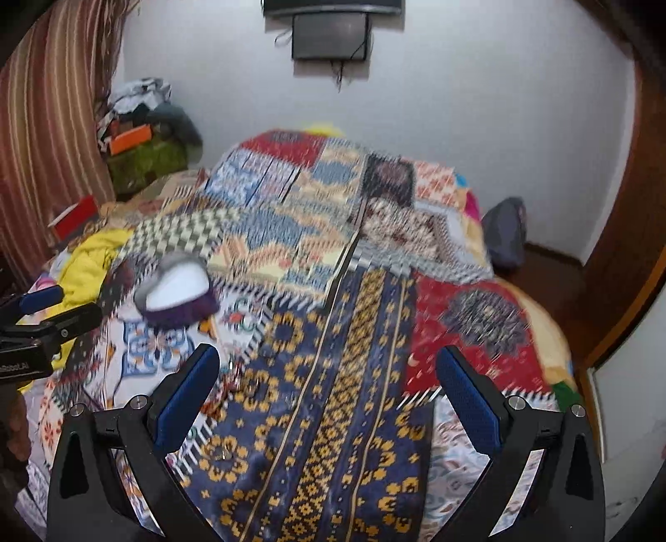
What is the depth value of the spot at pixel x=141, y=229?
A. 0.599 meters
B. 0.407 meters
B.
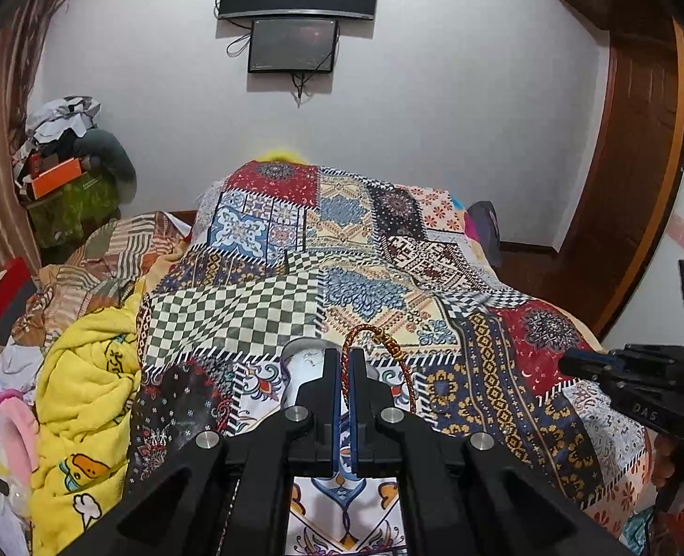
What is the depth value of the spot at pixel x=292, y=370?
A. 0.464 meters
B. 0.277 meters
B.
